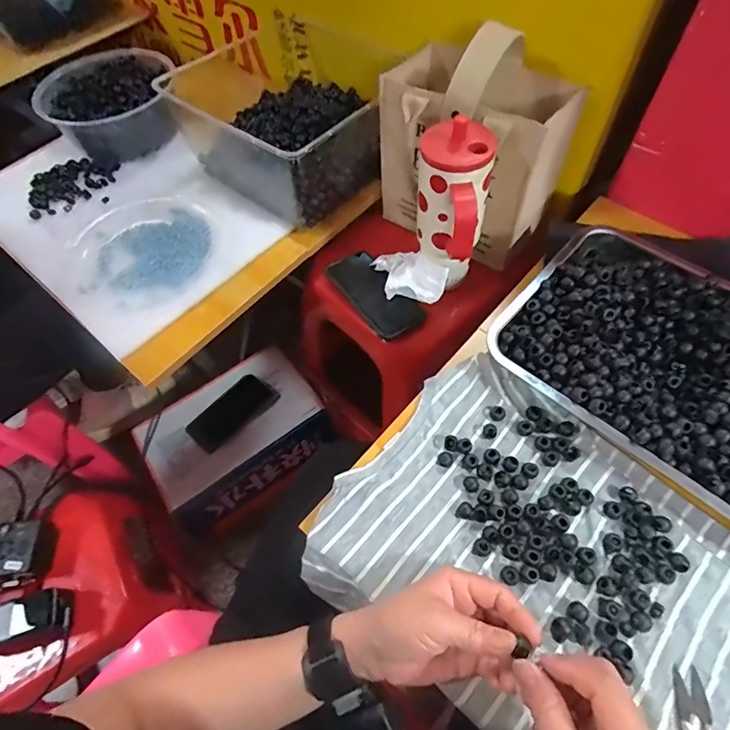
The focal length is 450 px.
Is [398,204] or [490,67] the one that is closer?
[490,67]

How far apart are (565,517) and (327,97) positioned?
71.5 cm

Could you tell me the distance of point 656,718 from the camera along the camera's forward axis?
1.116 ft

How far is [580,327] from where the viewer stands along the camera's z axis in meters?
0.46

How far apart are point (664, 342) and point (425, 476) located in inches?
11.36

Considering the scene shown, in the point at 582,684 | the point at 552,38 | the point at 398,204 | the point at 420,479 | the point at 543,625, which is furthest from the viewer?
the point at 552,38

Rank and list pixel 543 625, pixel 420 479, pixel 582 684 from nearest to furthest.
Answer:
pixel 582 684, pixel 543 625, pixel 420 479

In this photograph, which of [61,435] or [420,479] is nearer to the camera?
[420,479]

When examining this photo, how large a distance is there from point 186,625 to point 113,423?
68.3cm

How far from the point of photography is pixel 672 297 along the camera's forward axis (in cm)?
48.4

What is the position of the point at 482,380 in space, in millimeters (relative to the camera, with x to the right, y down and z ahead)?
(128, 17, 493)

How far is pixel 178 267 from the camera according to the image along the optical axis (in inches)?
25.88

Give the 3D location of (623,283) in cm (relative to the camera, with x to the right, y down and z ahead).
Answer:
(27.4, -8.7, 48.1)

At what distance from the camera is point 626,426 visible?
16.47 inches

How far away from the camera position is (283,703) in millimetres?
352

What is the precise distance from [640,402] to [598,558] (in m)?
0.15

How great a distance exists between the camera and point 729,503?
38.0 centimetres

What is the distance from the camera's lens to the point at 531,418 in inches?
18.30

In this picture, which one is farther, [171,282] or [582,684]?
[171,282]

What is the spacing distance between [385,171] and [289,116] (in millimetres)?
176

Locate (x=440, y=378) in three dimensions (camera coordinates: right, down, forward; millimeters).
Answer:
(84, 15, 504)

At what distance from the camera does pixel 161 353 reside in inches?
25.70

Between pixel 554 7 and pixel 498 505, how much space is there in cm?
183.6
